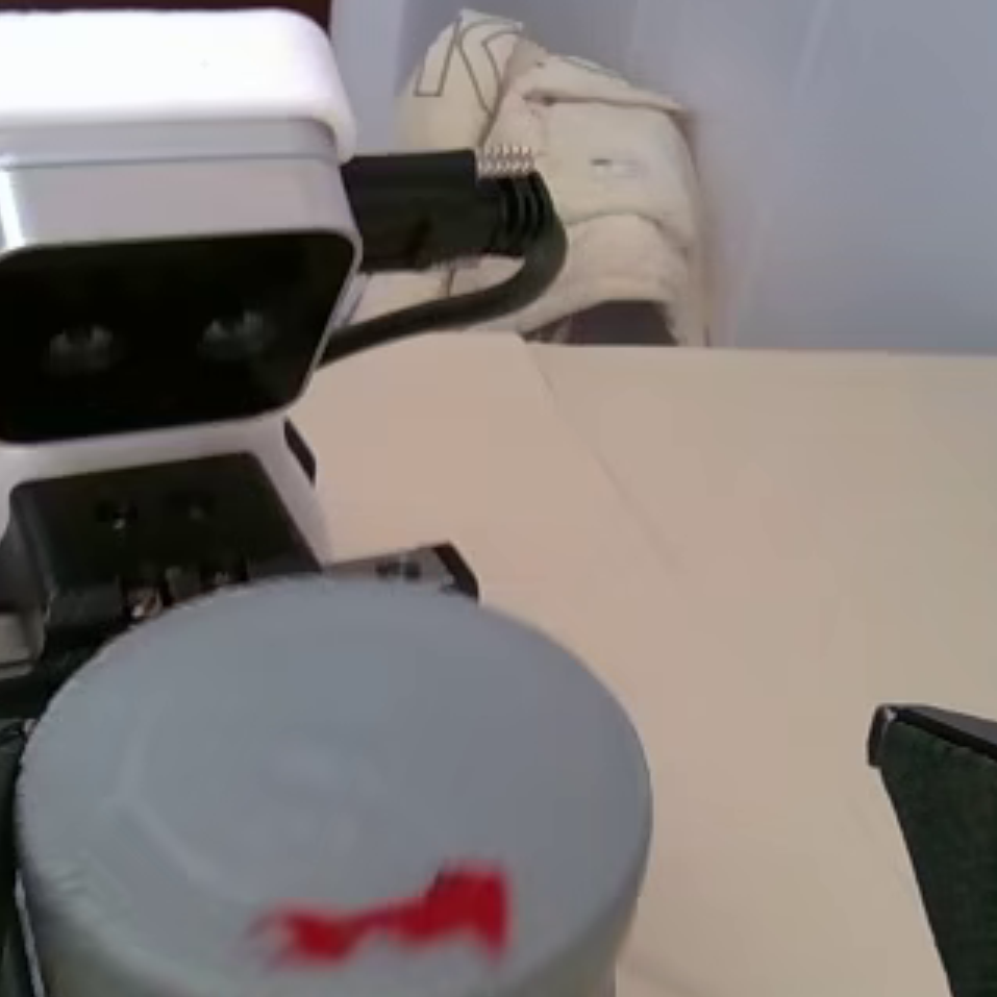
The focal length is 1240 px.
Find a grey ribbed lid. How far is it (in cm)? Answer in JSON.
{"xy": [295, 795], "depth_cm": 9.4}
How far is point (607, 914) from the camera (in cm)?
8.8
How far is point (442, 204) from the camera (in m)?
0.169
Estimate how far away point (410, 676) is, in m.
0.104
